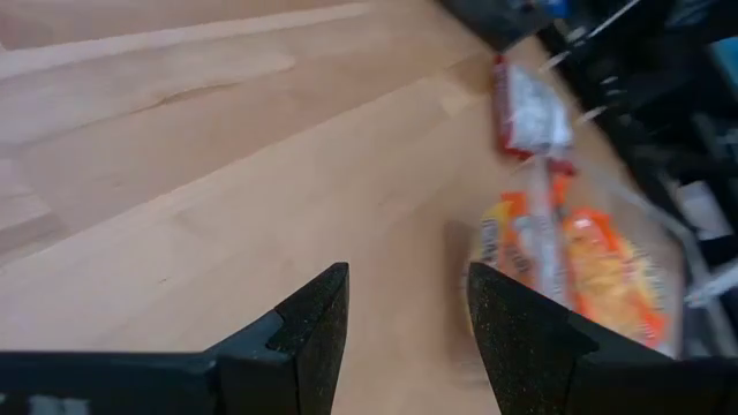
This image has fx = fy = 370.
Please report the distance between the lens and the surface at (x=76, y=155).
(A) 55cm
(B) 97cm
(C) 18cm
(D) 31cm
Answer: C
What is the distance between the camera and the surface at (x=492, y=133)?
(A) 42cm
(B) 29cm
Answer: A
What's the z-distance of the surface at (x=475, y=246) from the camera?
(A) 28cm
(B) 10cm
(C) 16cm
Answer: A
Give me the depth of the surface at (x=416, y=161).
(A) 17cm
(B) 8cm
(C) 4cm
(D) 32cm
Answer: D
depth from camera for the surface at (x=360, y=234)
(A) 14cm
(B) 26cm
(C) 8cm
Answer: B
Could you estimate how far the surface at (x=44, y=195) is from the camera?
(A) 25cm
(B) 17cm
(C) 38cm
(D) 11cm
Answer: B
